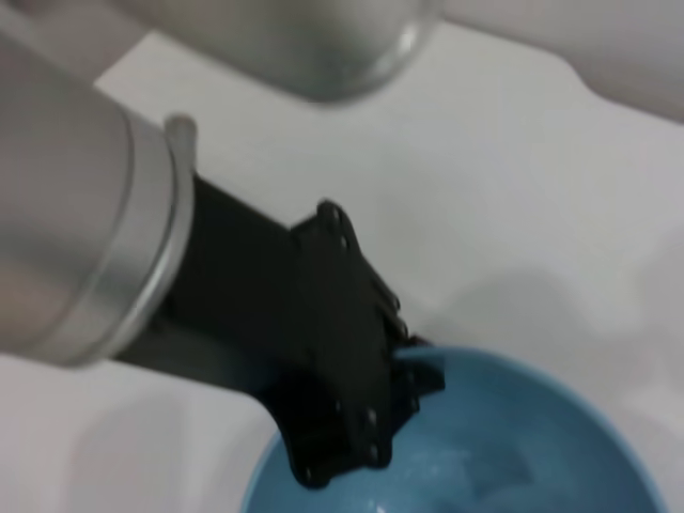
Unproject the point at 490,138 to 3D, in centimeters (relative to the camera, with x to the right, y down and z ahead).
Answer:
(9.7, -8.2, 44.6)

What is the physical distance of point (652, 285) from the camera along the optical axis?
35.6cm

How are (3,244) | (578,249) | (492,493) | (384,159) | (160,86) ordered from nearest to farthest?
(3,244), (492,493), (578,249), (384,159), (160,86)

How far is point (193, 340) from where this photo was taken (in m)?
0.170

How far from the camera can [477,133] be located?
0.453m

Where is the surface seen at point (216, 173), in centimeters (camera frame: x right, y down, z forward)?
(-10.6, -6.7, 51.4)

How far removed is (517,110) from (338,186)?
13.6 centimetres

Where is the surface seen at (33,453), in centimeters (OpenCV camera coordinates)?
(-20.3, 12.6, 42.1)

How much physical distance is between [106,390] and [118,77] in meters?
0.338

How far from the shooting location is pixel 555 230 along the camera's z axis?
0.393 m

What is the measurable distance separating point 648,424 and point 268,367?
0.715 ft

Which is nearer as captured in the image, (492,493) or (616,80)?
(492,493)

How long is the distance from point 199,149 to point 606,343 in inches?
13.81

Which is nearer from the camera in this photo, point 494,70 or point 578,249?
point 578,249

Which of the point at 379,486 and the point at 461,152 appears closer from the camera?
the point at 379,486

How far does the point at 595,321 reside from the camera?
0.355 metres

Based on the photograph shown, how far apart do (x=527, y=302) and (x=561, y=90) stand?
16.6 cm

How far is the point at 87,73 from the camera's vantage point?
65.5 cm

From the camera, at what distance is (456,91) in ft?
1.575

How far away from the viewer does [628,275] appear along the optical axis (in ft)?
1.192

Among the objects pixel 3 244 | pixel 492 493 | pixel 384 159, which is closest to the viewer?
pixel 3 244

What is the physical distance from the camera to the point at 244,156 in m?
0.515

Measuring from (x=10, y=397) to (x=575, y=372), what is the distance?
1.222ft
